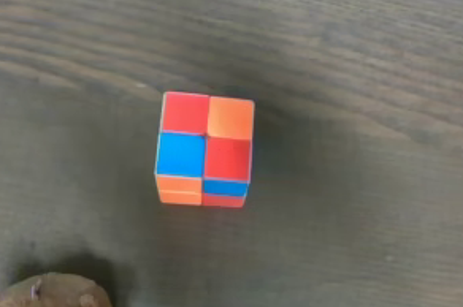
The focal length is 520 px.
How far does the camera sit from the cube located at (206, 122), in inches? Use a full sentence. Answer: The range from the camera to the cube located at (206, 122) is 10.9 inches.
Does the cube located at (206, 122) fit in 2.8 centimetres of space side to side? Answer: no
